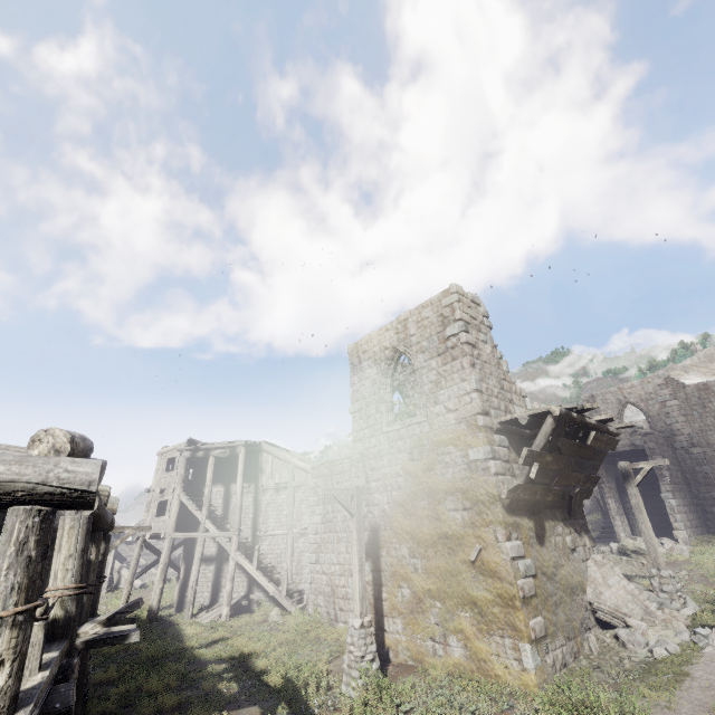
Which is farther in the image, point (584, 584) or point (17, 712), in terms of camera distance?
point (584, 584)

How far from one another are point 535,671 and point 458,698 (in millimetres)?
1870

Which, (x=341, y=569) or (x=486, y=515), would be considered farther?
(x=341, y=569)

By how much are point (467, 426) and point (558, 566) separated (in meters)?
4.78

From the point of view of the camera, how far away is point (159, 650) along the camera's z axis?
14.1 meters

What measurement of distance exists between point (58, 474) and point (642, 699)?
11314 mm

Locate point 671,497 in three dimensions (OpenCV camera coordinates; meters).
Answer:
(18.56, 8.27, 21.09)

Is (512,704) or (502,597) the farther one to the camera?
(502,597)

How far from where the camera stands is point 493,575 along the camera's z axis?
30.6 ft

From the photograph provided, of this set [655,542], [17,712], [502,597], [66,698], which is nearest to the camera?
[17,712]

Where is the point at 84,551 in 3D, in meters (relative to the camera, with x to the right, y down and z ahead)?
(-4.27, 3.03, 5.59)

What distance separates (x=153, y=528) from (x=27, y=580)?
934 inches

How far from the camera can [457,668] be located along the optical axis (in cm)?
941

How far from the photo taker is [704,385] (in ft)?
82.2

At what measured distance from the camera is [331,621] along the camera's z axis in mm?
15031

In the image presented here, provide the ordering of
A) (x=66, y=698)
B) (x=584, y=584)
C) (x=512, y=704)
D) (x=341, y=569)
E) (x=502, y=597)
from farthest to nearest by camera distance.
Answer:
(x=341, y=569)
(x=584, y=584)
(x=502, y=597)
(x=512, y=704)
(x=66, y=698)

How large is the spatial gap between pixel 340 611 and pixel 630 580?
12894 mm

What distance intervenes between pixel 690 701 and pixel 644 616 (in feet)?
12.6

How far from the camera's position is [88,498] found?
4.13 metres

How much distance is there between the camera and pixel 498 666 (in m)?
8.70

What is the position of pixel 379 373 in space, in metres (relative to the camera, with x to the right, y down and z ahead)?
(0.89, 0.67, 14.68)

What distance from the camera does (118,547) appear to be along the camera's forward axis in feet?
108

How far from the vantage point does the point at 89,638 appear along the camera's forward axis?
5.70m
